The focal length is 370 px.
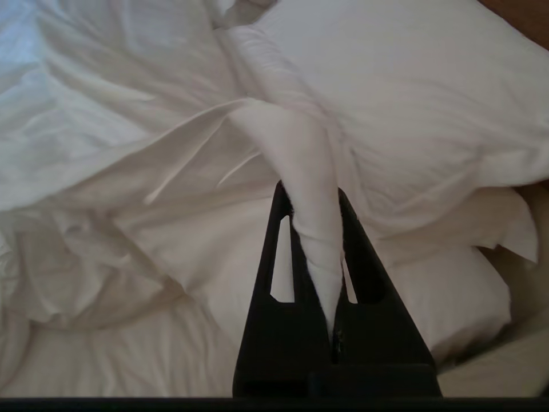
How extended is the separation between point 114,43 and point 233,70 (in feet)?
0.808

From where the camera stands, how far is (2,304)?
344 mm

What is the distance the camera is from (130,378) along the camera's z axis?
428mm

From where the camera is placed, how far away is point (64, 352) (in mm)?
413

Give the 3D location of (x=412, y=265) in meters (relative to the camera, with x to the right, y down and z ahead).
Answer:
(0.231, 0.100, 0.623)

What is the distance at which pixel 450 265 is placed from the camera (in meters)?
0.654

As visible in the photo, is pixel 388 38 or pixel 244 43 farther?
pixel 244 43

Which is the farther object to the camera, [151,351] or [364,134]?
[364,134]

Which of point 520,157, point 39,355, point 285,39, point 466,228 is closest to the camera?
point 39,355

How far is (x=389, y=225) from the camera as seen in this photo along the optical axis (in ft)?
1.859

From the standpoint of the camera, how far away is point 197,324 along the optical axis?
482 mm

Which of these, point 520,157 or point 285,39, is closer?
point 520,157

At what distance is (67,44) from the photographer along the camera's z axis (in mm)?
730

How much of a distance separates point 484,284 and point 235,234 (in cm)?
49.2

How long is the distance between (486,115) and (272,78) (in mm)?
453

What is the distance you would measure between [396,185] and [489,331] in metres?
0.328

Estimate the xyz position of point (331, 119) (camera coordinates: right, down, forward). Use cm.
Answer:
(10.2, -15.2, 66.5)

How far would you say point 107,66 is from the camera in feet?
2.280

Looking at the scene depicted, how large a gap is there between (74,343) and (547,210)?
77.5 centimetres

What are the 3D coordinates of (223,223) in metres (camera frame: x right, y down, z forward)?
(-0.058, 0.020, 0.427)

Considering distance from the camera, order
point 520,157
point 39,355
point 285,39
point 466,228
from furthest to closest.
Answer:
point 285,39
point 466,228
point 520,157
point 39,355

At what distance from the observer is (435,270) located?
2.086ft

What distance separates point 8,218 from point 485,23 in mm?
741
